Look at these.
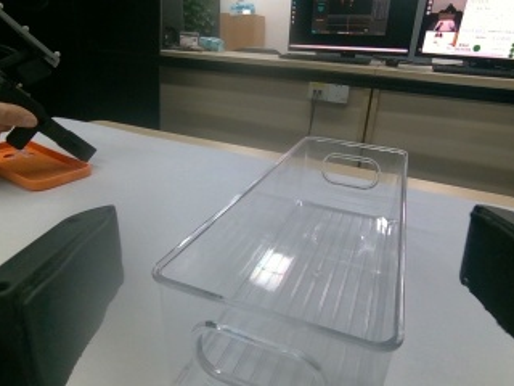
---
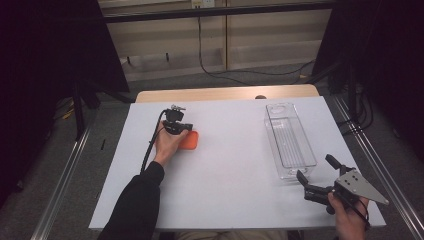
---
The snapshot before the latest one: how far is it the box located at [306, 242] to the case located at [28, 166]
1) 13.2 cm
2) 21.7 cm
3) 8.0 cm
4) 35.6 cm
4
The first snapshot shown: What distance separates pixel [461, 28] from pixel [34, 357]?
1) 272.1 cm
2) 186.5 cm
2
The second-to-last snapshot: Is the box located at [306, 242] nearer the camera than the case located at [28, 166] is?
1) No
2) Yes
2
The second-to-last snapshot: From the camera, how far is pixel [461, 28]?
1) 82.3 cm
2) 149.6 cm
2
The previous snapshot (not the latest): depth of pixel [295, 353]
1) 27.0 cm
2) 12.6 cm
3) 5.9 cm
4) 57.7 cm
2
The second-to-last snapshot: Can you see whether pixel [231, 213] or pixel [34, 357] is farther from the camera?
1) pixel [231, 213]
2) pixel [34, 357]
1
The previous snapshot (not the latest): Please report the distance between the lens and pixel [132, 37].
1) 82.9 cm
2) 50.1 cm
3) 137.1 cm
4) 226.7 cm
3
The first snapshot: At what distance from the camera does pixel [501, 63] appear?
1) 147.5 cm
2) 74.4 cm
1
